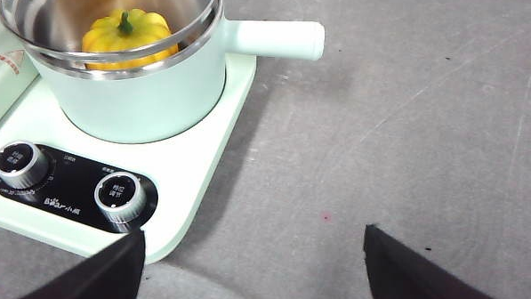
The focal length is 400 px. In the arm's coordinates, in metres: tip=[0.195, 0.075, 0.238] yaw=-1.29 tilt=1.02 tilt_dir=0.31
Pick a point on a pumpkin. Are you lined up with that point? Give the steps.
Pumpkin: pixel (130, 31)
Spot straight below the gripper: below the image
Error right in the image ≈ -0.109 m
Error up in the image ≈ 0.227 m
Image right, in the arm's axes = (cos(yaw), sin(yaw)) = (cos(-1.29), sin(-1.29)) = (0.277, -0.961)
Image up, in the arm's axes = (-sin(yaw), cos(yaw)) = (0.961, 0.277)
Move = error right × image right + error up × image up = -0.109 × (0.277, -0.961) + 0.227 × (0.961, 0.277) = (0.188, 0.168) m
Goal = tip + move = (0.195, 0.075) + (0.188, 0.168) = (0.383, 0.243) m
Length of the move = √(0.188² + 0.168²) = 0.252 m
Lined up (within 0.02 m)? 0.252 ≥ 0.02, so no
